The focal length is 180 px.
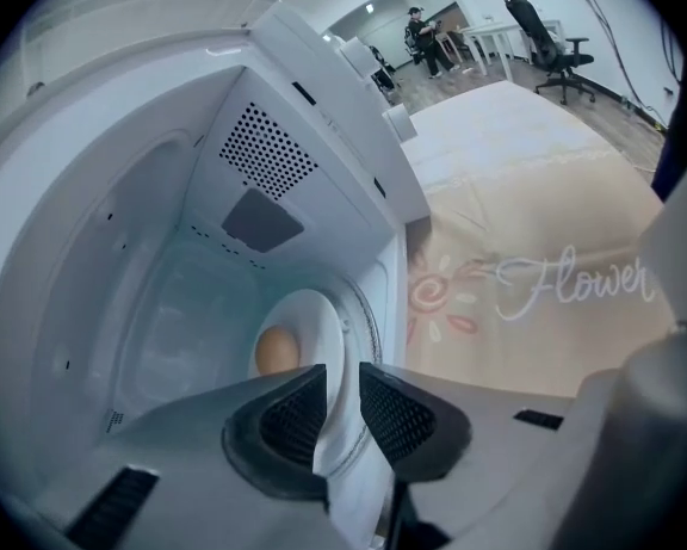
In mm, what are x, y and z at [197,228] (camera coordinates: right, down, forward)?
(-205, -67, 207)

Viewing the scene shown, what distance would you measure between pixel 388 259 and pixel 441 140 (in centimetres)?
28.8

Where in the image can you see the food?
(273,350)

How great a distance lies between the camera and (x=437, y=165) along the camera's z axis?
0.24m

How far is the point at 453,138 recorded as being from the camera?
0.803 ft

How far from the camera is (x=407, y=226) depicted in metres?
0.23

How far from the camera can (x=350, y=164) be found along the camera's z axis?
0.402ft

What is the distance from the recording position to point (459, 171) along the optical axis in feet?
0.69

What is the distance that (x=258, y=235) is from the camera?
205 millimetres

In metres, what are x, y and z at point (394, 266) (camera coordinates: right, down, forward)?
(0.045, -0.008, 0.158)

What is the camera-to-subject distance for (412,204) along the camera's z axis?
18.4 centimetres

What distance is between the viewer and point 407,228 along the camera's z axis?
0.747 feet

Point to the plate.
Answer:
(315,325)

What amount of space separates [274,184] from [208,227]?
0.14m

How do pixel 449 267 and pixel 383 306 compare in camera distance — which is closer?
pixel 383 306

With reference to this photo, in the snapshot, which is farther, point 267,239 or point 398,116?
point 267,239

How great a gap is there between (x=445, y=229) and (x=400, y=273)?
0.09 metres

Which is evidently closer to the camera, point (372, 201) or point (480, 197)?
point (372, 201)

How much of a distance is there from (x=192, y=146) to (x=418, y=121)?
0.48 m

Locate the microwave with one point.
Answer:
(258, 156)
